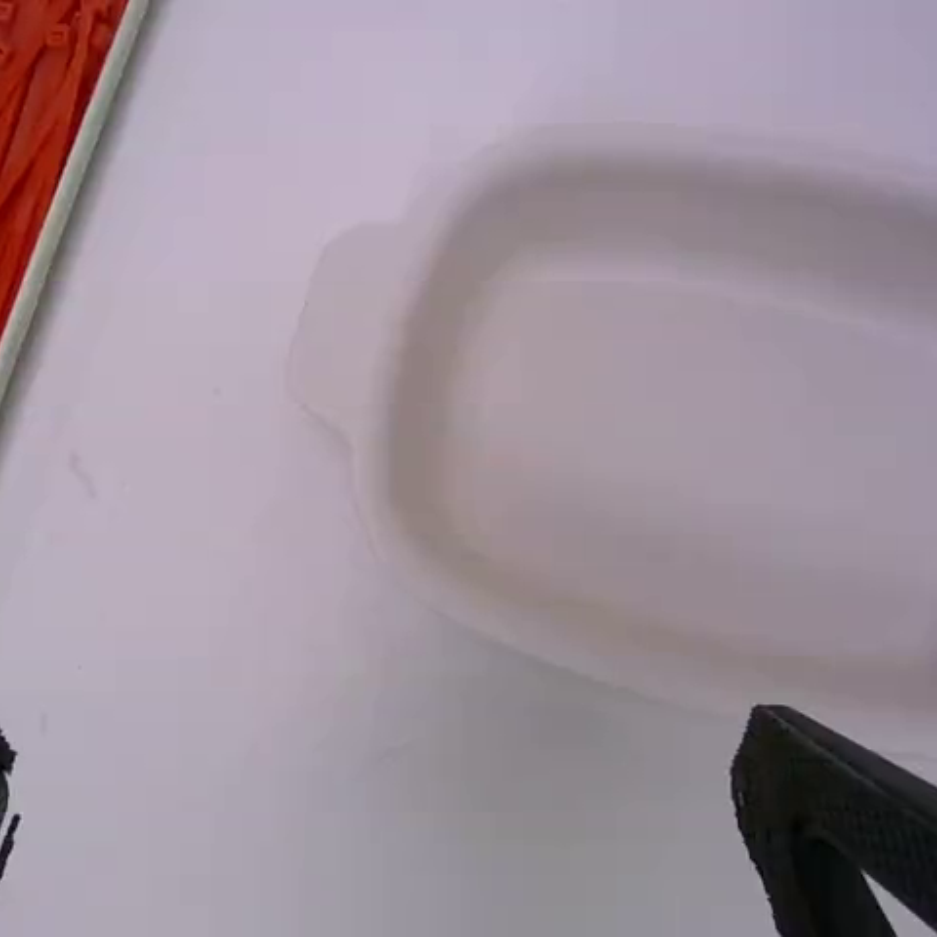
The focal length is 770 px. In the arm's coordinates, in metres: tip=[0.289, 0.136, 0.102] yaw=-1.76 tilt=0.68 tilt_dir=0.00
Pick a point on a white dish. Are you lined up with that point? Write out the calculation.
White dish: at (680, 449)
Where the gripper would land if lowered straight down: (449, 690)
Error right in the image ≈ 0.072 m
Error up in the image ≈ 0.070 m
Image right, in the arm's axes = (cos(yaw), sin(yaw)) = (cos(-1.76), sin(-1.76)) = (-0.188, -0.982)
Image up, in the arm's axes = (-sin(yaw), cos(yaw)) = (0.982, -0.188)
Move = error right · image right + error up · image up = 0.072 · (-0.188, -0.982) + 0.070 · (0.982, -0.188) = (0.055, -0.084) m
Target = tip + move = (0.289, 0.136) + (0.055, -0.084) = (0.344, 0.052) m
Length of the move = √(0.055² + (-0.084)²) = 0.100 m
Lined up (within 0.02 m)? 0.100 ≥ 0.02, so no
